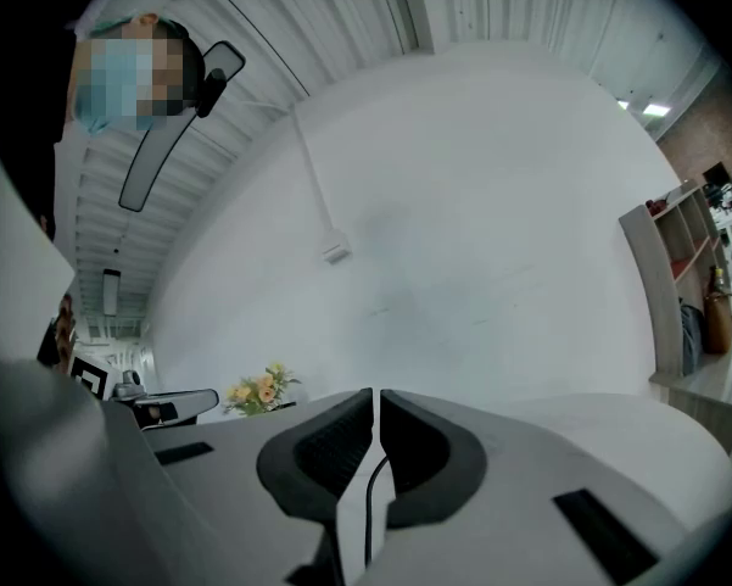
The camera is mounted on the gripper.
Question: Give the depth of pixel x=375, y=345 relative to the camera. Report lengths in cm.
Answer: 56.0

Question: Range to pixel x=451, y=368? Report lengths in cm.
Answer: 47.0

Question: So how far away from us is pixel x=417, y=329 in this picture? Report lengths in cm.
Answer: 51.9

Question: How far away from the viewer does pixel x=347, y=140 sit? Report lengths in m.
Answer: 0.704

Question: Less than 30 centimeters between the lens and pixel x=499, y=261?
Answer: no

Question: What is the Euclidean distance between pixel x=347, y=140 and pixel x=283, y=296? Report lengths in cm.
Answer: 75.9

